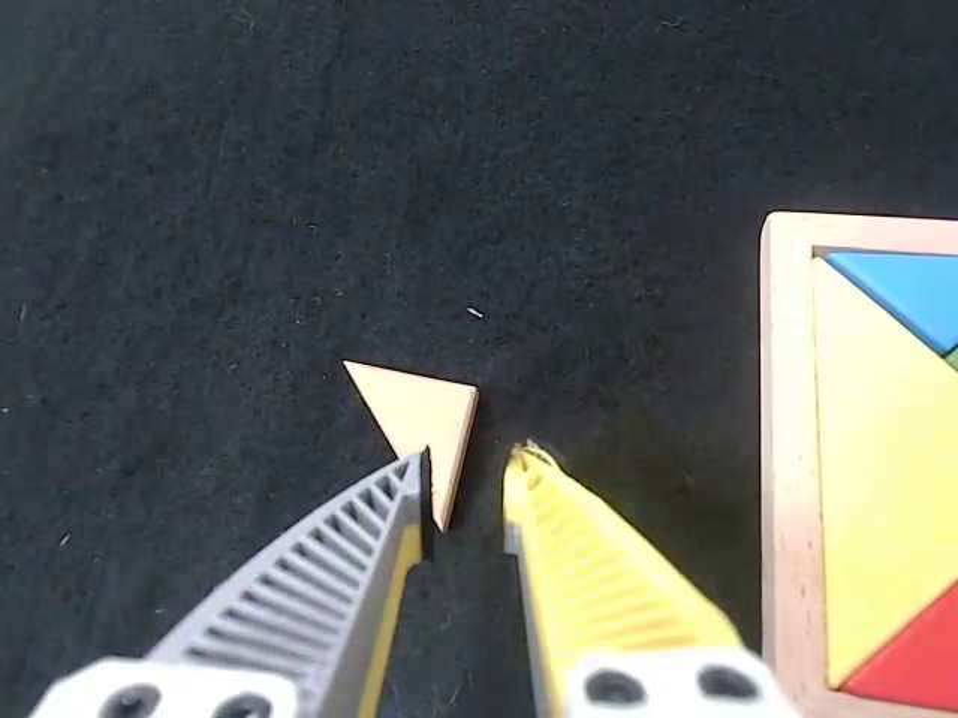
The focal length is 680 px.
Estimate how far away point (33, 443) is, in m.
0.184
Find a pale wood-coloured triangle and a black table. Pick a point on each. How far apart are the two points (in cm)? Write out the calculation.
Pale wood-coloured triangle: at (421, 407), depth ≈ 16.4 cm
Black table: at (225, 181), depth ≈ 20.6 cm
Offset in the image plane ≈ 9.0 cm
Depth offset = 20.6 − 16.4 = 4.2 cm
Distance = √(offset in the image plane² + depth offset²) = √(9.0² + 4.2²) = 9.9 cm
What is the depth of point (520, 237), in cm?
18.4
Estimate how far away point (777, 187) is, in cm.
17.8
